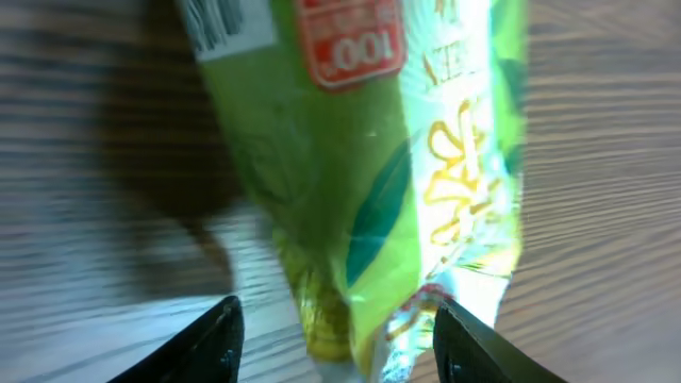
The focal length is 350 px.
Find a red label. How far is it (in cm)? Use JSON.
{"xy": [338, 53], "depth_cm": 5.5}
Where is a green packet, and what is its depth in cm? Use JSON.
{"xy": [365, 88], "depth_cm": 5.7}
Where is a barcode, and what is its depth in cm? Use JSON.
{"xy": [232, 25], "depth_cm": 5.9}
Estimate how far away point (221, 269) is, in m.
0.101
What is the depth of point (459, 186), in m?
0.071
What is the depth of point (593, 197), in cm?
16.5
